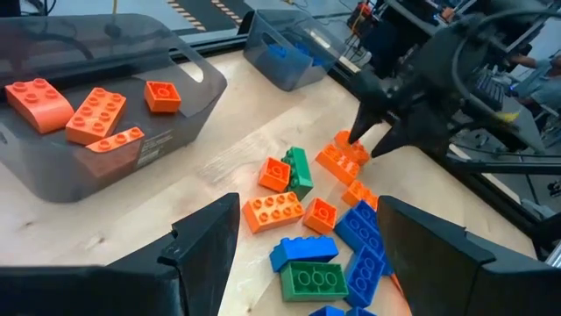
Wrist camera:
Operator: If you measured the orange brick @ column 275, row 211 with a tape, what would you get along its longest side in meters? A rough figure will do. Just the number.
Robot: 0.07
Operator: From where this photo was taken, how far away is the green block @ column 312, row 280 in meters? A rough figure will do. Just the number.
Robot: 0.28
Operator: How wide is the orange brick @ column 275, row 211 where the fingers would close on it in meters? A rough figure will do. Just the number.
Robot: 0.03
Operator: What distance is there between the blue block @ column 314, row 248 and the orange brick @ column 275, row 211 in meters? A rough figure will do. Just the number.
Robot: 0.06
